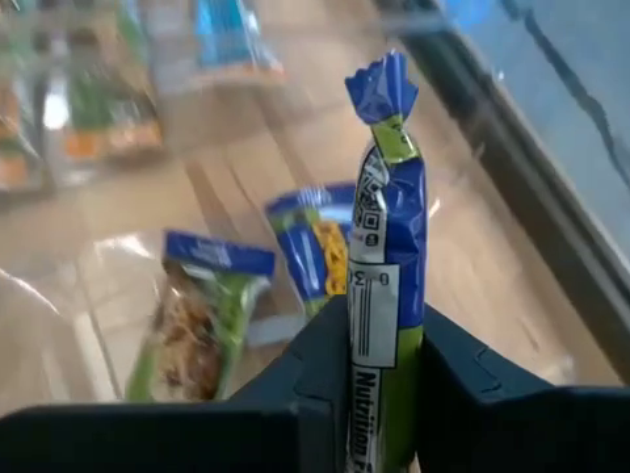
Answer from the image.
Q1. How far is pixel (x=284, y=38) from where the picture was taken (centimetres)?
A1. The depth is 23.9 centimetres.

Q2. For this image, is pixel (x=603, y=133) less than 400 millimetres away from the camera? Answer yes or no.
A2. Yes.

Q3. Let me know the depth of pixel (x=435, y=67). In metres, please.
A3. Estimated at 0.241 metres.

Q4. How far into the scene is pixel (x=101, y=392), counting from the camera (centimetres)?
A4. Close to 15.6 centimetres.

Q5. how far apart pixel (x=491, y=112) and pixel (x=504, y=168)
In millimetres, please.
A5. About 33 millimetres apart.

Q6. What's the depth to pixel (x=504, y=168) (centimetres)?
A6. Approximately 21.6 centimetres.

